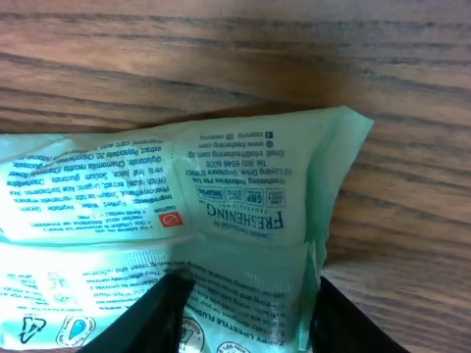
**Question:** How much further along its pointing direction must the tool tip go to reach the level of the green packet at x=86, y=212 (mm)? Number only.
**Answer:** 6

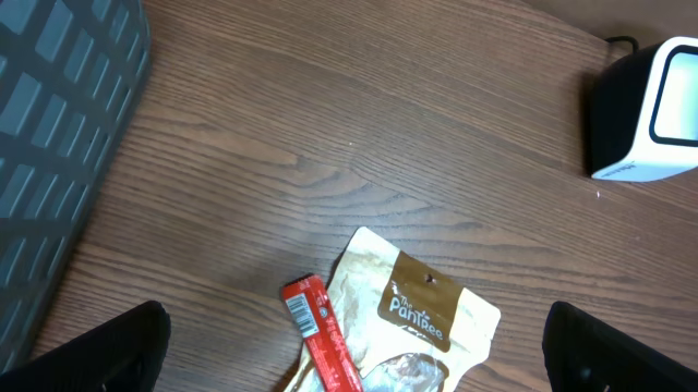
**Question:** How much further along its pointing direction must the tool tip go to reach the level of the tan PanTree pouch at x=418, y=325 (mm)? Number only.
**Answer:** 145

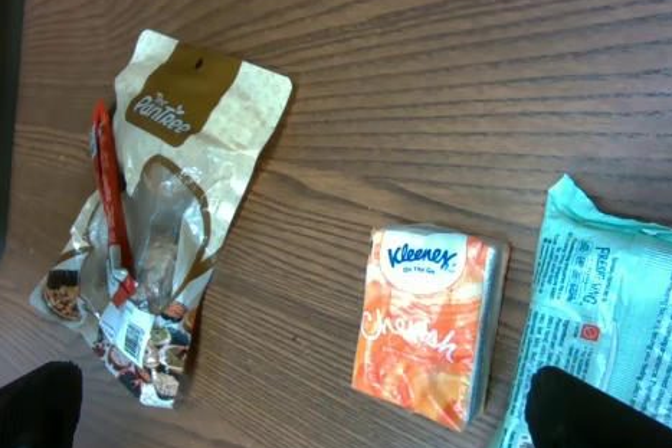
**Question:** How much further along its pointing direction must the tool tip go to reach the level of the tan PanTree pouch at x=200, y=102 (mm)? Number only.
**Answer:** 210

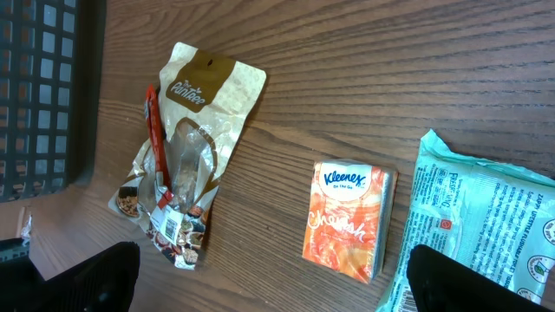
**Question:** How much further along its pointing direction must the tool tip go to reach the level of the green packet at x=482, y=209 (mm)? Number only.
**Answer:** 45

